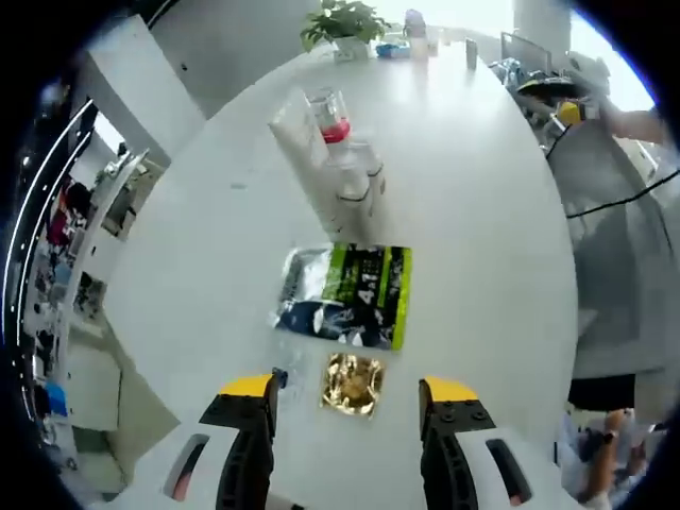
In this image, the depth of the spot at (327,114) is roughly 0.167 meters.
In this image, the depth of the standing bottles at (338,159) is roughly 0.181 meters.
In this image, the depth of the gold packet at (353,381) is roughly 0.223 meters.
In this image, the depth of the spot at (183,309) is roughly 0.311 meters.
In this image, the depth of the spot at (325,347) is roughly 0.243 meters.
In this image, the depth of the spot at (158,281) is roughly 0.356 meters.
